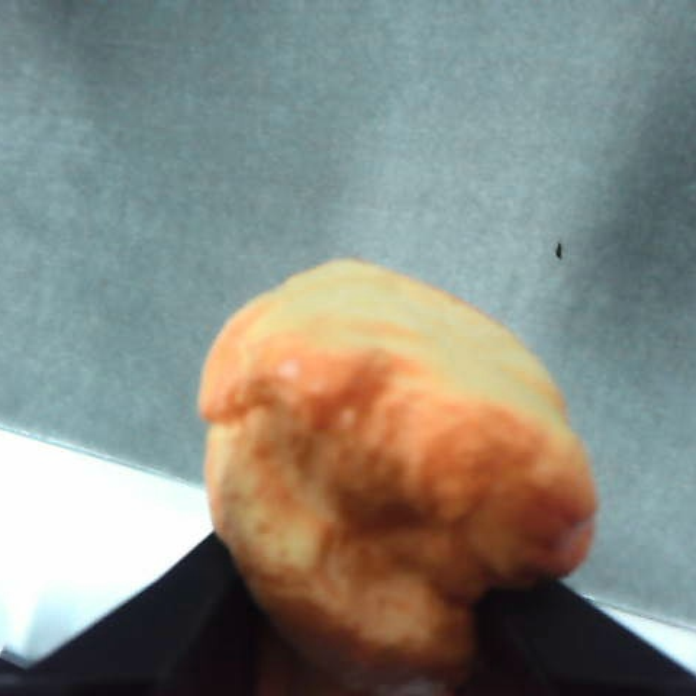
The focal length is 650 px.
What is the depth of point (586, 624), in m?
0.075
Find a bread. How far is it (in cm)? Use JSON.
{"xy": [392, 464], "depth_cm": 7.3}
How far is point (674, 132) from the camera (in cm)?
23.0
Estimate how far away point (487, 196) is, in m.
0.254
